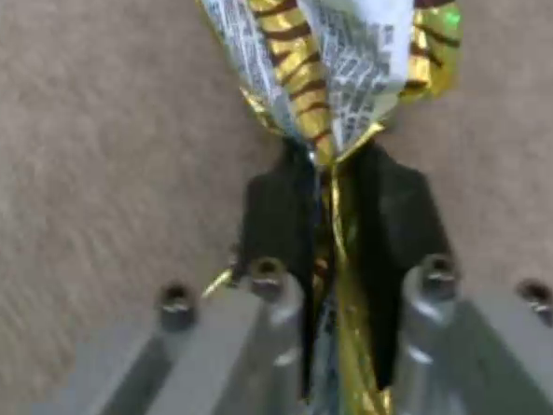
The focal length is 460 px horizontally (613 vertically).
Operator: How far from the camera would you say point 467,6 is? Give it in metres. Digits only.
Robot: 0.141
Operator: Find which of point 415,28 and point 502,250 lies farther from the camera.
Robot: point 502,250
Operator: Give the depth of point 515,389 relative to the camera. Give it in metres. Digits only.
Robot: 0.067
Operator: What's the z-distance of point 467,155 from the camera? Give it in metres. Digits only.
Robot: 0.135
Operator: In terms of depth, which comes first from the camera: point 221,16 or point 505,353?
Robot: point 505,353
